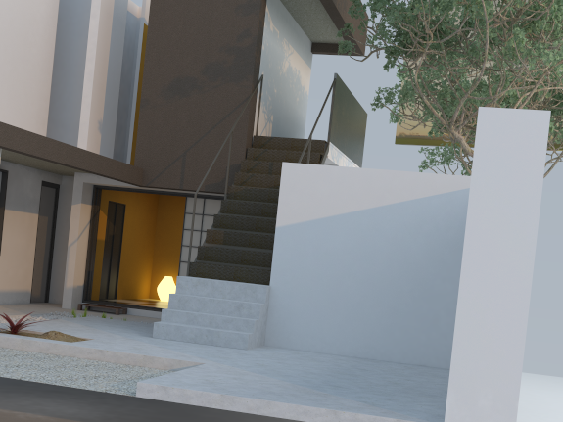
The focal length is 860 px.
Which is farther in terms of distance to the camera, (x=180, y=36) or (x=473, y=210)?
(x=180, y=36)

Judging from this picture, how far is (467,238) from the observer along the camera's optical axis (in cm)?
603

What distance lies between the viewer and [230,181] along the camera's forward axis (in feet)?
42.6

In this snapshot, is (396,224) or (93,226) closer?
(396,224)

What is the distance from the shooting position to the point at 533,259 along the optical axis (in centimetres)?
592

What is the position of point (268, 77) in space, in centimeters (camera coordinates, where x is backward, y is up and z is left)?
(-1386, 208, 20)

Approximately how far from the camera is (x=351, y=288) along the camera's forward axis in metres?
10.3

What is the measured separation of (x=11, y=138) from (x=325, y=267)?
12.7 feet

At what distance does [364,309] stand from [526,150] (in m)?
4.54

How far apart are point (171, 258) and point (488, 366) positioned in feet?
37.5

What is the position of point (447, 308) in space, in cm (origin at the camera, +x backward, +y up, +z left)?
(-996, -114, -193)

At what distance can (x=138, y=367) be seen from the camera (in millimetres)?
8159

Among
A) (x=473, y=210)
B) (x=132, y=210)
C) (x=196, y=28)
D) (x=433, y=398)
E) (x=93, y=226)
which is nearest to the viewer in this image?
(x=473, y=210)

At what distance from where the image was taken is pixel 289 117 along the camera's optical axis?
15.3m

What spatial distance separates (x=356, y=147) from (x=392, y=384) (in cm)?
802

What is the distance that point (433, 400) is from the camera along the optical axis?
23.4 feet

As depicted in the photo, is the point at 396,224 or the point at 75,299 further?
the point at 75,299

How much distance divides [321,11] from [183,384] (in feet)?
30.0

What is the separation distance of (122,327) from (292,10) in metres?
6.39

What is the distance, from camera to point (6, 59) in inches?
514

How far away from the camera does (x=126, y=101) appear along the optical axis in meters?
17.2

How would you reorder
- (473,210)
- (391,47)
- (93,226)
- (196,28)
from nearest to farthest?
(473,210) → (391,47) → (196,28) → (93,226)

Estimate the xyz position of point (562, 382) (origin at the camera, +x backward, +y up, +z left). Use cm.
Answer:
(-1695, -341, -560)
